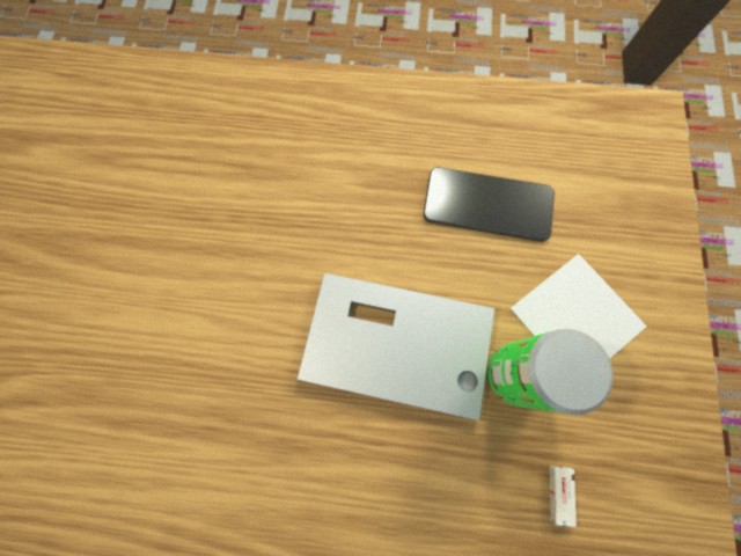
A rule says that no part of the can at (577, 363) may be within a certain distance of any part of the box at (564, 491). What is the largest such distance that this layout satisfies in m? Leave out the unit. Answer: 0.060
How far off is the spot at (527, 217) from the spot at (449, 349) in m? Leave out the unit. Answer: 0.183
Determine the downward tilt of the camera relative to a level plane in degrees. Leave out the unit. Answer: 75
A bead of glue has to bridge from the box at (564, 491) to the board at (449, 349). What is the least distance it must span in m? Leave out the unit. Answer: 0.084
